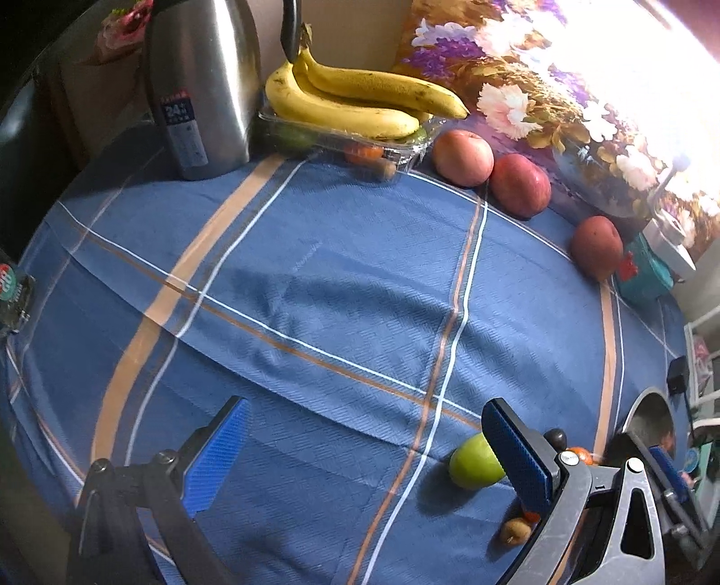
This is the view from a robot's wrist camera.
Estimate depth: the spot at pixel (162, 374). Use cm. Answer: The camera is 16.6 centimetres from the spot at pixel (162, 374).
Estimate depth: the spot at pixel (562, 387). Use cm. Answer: The camera is 20.4 centimetres from the spot at pixel (562, 387).
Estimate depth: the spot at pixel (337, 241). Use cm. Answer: The camera is 22.9 centimetres from the spot at pixel (337, 241).
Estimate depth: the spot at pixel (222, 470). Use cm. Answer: The camera is 7.7 centimetres from the spot at pixel (222, 470).
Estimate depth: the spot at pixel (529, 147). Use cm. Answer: The camera is 25.9 centimetres from the spot at pixel (529, 147).
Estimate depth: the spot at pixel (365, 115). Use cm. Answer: The camera is 21.2 centimetres from the spot at pixel (365, 115).
